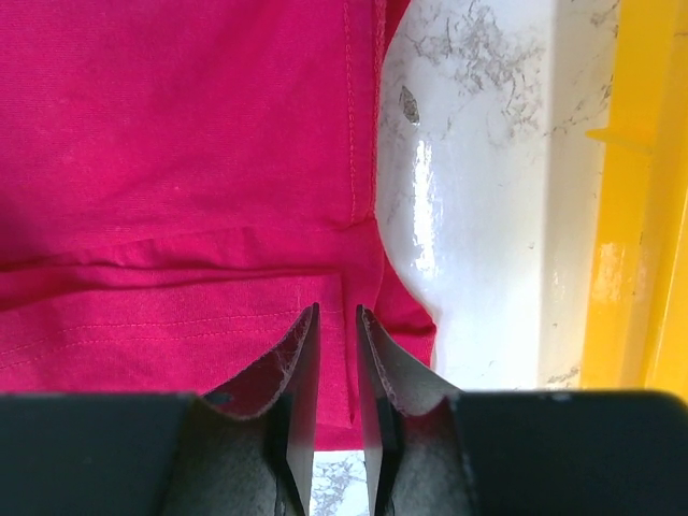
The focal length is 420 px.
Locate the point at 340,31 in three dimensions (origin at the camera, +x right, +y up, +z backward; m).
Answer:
(-0.001, 0.068, -0.125)

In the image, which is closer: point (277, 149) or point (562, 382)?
point (277, 149)

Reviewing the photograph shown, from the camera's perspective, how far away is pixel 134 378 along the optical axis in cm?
17.8

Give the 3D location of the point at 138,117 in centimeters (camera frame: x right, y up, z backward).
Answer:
(-6.8, 4.7, -14.0)

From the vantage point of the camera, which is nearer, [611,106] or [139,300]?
[611,106]

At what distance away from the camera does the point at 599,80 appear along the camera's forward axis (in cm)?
13.9

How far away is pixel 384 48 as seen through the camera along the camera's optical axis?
0.138m

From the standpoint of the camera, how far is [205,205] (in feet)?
0.500

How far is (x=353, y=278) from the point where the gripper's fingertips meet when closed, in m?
0.020

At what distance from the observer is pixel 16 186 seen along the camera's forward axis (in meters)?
0.152

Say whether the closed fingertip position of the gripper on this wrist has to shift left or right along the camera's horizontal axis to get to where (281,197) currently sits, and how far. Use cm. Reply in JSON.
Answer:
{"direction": "left", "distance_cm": 2.0}

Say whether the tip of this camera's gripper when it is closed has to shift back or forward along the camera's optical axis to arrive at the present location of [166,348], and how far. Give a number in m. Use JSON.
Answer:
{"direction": "forward", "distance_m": 0.025}

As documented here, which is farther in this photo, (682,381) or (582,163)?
(582,163)

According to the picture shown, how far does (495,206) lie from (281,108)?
86 mm

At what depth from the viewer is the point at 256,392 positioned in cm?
7.8

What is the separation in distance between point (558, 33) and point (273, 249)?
12.2 cm

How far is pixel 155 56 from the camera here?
0.421ft

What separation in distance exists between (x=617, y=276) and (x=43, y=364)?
0.227 meters

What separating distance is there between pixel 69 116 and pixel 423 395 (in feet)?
0.472

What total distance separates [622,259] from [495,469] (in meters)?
0.143

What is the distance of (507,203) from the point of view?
0.158 meters

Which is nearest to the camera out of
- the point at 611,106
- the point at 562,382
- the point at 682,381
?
the point at 682,381

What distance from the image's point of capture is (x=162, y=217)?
0.155 metres

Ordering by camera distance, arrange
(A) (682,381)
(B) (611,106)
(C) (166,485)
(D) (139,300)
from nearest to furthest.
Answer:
(C) (166,485)
(A) (682,381)
(B) (611,106)
(D) (139,300)

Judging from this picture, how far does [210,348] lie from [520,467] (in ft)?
0.524

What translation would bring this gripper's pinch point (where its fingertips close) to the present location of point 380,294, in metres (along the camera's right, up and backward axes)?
(0.017, 0.007, -0.022)

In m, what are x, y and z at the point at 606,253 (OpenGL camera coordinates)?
(0.099, 0.002, -0.155)
